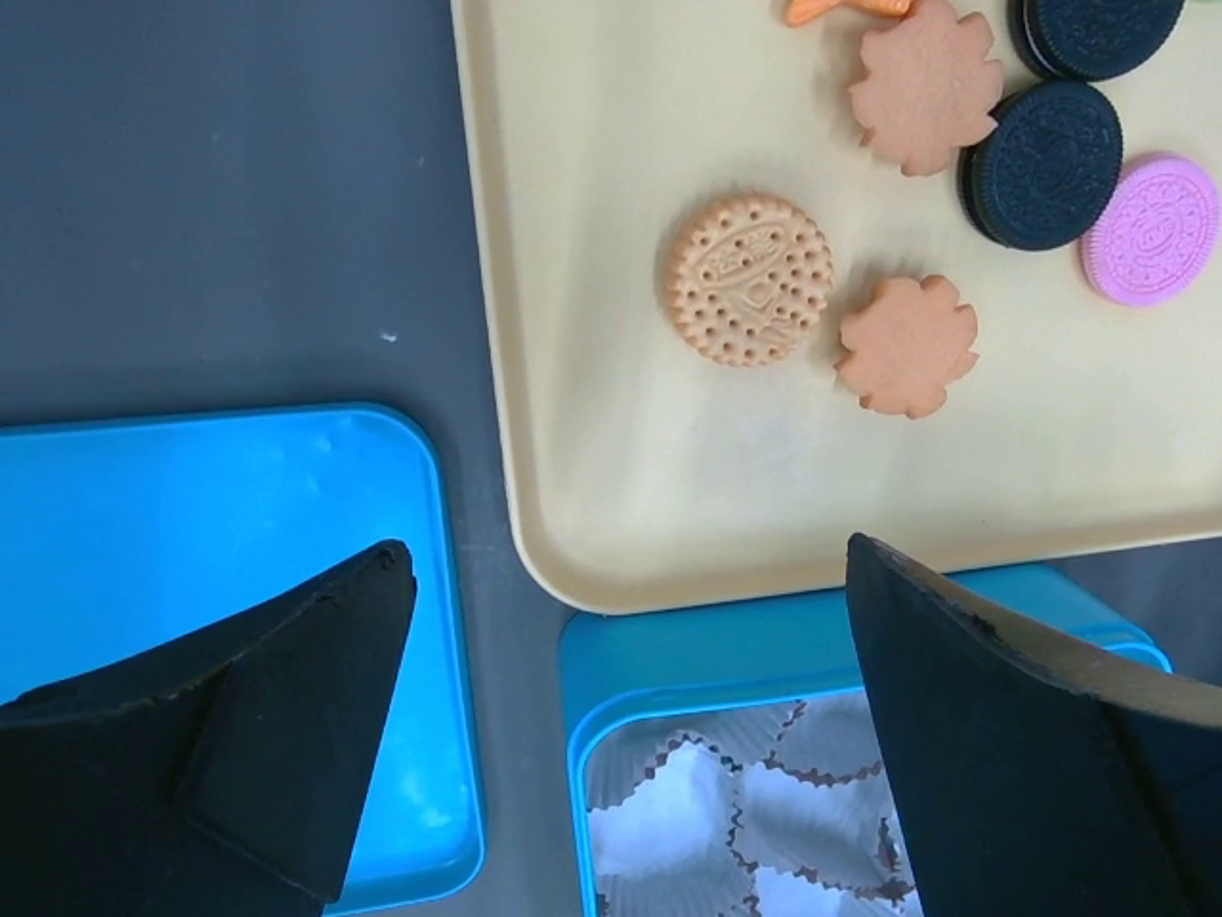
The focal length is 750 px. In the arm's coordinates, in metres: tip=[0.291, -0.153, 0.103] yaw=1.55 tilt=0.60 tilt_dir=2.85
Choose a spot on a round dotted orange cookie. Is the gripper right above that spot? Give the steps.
Round dotted orange cookie: pixel (749, 276)
Spot straight below the gripper: (579, 441)
Offset right in the image ≈ 0.048 m
Offset up in the image ≈ 0.050 m
Image right, in the arm's axes = (cos(yaw), sin(yaw)) = (cos(1.55), sin(1.55)) = (0.021, 1.000)
Image up, in the arm's axes = (-sin(yaw), cos(yaw)) = (-1.000, 0.021)
Move = offset right * image right + offset up * image up = 0.048 * (0.021, 1.000) + 0.050 * (-1.000, 0.021) = (-0.049, 0.049) m
New position = tip + move = (0.291, -0.153) + (-0.049, 0.049) = (0.242, -0.104) m
Length of the move = sqrt((-0.049)^2 + 0.049^2) = 0.069 m
Lined up (within 0.02 m)? 0.069 >= 0.02, so no
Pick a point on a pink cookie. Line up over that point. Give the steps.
Pink cookie: pixel (1152, 239)
Spot straight below the gripper: (579, 441)
Offset right in the image ≈ 0.180 m
Offset up in the image ≈ 0.059 m
Image right, in the arm's axes = (cos(yaw), sin(yaw)) = (cos(1.55), sin(1.55)) = (0.021, 1.000)
Image up, in the arm's axes = (-sin(yaw), cos(yaw)) = (-1.000, 0.021)
Move = offset right * image right + offset up * image up = 0.180 * (0.021, 1.000) + 0.059 * (-1.000, 0.021) = (-0.055, 0.181) m
New position = tip + move = (0.291, -0.153) + (-0.055, 0.181) = (0.236, 0.028) m
Length of the move = sqrt((-0.055)^2 + 0.181^2) = 0.189 m
Lined up already (within 0.02 m)? 0.189 >= 0.02, so no
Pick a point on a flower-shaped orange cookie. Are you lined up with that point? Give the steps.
Flower-shaped orange cookie: pixel (909, 339)
Spot straight below the gripper: (579, 441)
Offset right in the image ≈ 0.097 m
Offset up in the image ≈ 0.031 m
Image right, in the arm's axes = (cos(yaw), sin(yaw)) = (cos(1.55), sin(1.55)) = (0.021, 1.000)
Image up, in the arm's axes = (-sin(yaw), cos(yaw)) = (-1.000, 0.021)
Move = offset right * image right + offset up * image up = 0.097 * (0.021, 1.000) + 0.031 * (-1.000, 0.021) = (-0.029, 0.098) m
New position = tip + move = (0.291, -0.153) + (-0.029, 0.098) = (0.262, -0.055) m
Length of the move = sqrt((-0.029)^2 + 0.098^2) = 0.102 m
Lined up (within 0.02 m)? 0.102 >= 0.02, so no
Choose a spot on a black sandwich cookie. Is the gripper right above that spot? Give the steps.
Black sandwich cookie: pixel (1072, 39)
Spot straight below the gripper: (579, 441)
Offset right in the image ≈ 0.136 m
Offset up in the image ≈ 0.112 m
Image right, in the arm's axes = (cos(yaw), sin(yaw)) = (cos(1.55), sin(1.55)) = (0.021, 1.000)
Image up, in the arm's axes = (-sin(yaw), cos(yaw)) = (-1.000, 0.021)
Move = offset right * image right + offset up * image up = 0.136 * (0.021, 1.000) + 0.112 * (-1.000, 0.021) = (-0.109, 0.138) m
New position = tip + move = (0.291, -0.153) + (-0.109, 0.138) = (0.182, -0.015) m
Length of the move = sqrt((-0.109)^2 + 0.138^2) = 0.176 m
Lined up (within 0.02 m)? 0.176 >= 0.02, so no
